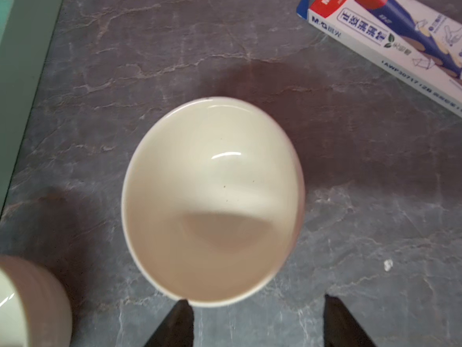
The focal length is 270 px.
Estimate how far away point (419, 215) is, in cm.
18.7
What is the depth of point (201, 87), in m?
0.243
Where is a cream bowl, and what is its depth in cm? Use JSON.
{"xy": [215, 193], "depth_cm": 21.4}
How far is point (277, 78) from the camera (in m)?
0.229
